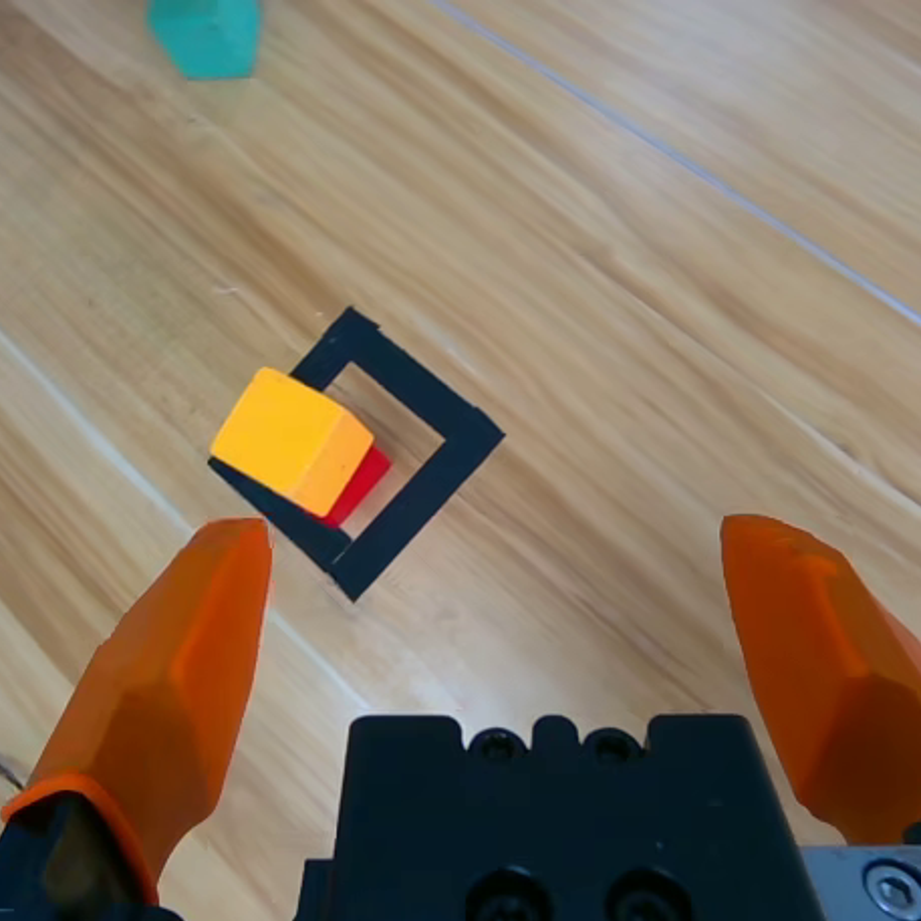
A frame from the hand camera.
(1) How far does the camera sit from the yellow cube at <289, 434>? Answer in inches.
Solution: Approx. 11.3 inches.
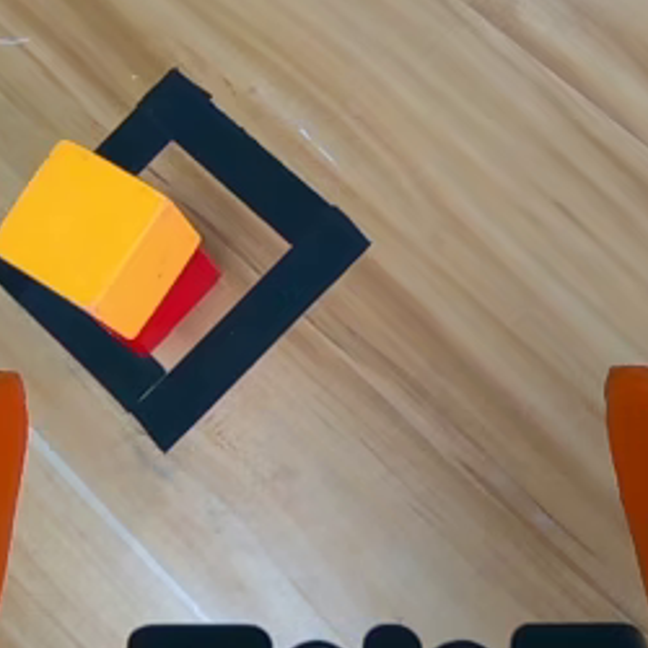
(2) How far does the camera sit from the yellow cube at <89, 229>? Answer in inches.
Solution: Approx. 11.2 inches.
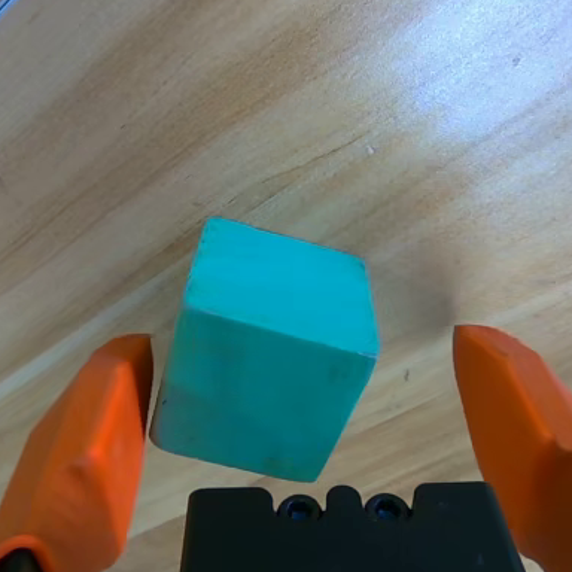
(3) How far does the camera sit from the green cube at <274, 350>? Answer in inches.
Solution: Approx. 4.5 inches.
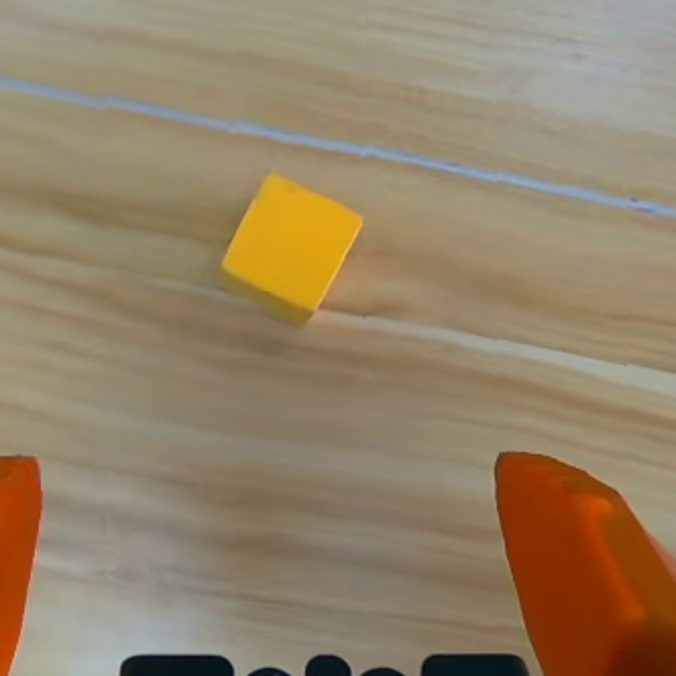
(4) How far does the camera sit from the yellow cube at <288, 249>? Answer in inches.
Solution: Approx. 11.1 inches.
